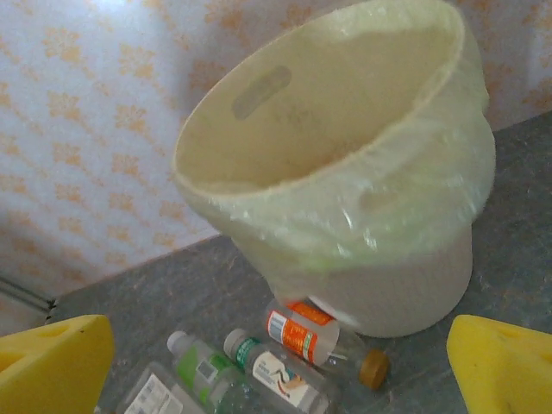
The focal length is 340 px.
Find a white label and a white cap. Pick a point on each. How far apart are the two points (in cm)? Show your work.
White label: at (271, 371), depth ~ 39.1 cm
White cap: at (236, 336), depth ~ 45.9 cm
Offset across the image ~ 5.1 cm
Depth offset = 45.9 - 39.1 = 6.8 cm
Total distance = sqrt(offset across the image**2 + depth offset**2) = sqrt(5.1**2 + 6.8**2) = 8.5 cm
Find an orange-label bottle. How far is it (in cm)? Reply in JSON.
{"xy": [285, 329], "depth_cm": 41.9}
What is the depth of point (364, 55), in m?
0.38
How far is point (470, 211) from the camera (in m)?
0.17
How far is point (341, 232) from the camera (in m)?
0.20
